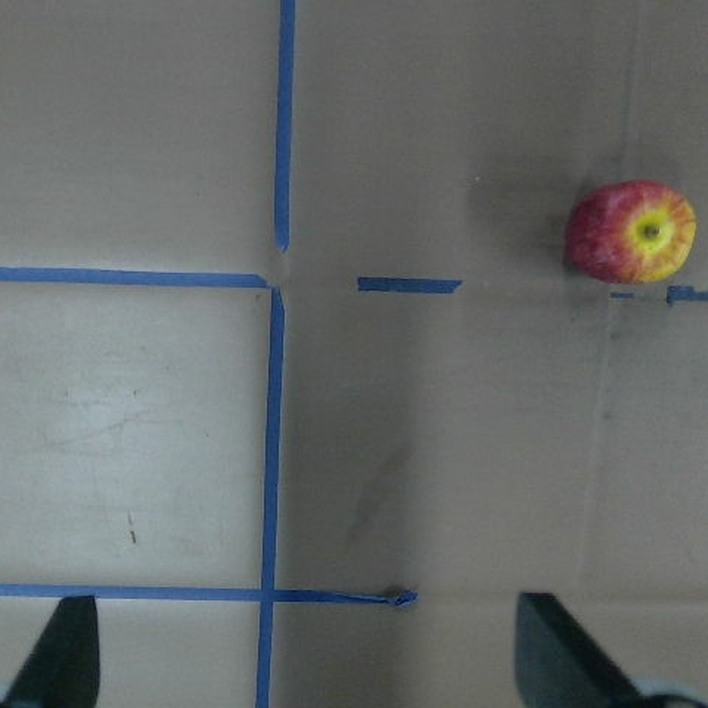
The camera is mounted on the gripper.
Question: What advance is still needed to bring the fingertips level with the apple?
Answer: 10.8 inches

Question: how much do we translate the arm in the plane at right angles to the fingers to target the apple
Answer: right: 8.7 inches / up: 4.3 inches

